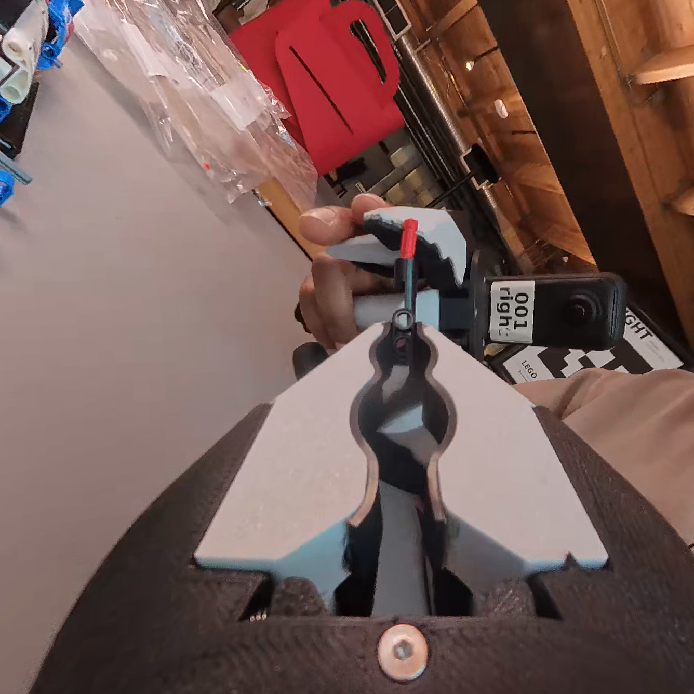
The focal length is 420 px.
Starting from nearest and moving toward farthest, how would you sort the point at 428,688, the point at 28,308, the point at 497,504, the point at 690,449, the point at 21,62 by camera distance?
the point at 428,688
the point at 497,504
the point at 28,308
the point at 21,62
the point at 690,449

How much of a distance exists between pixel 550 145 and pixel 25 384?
4.872 metres

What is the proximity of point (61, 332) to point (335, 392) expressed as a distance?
13.9 cm

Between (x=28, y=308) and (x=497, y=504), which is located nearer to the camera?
(x=497, y=504)

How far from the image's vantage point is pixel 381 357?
11.8 cm

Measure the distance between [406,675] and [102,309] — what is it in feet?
0.690

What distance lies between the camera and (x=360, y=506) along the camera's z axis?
71 mm

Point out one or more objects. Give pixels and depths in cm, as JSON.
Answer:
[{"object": "grey counter", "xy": [85, 354], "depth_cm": 18.9}]

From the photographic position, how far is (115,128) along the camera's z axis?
1.210 feet

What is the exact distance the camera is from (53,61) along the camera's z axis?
0.285m

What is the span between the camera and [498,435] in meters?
0.083

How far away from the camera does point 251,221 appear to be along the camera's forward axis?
1.727 feet

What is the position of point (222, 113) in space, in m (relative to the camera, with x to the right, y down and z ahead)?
(-0.116, -0.231, 0.454)

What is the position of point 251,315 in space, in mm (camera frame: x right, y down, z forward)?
(-70, -23, 351)

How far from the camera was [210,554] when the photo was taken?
0.220 feet

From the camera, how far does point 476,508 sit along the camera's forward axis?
0.224 ft

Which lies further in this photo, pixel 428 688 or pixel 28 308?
pixel 28 308

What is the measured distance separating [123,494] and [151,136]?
1.220 feet
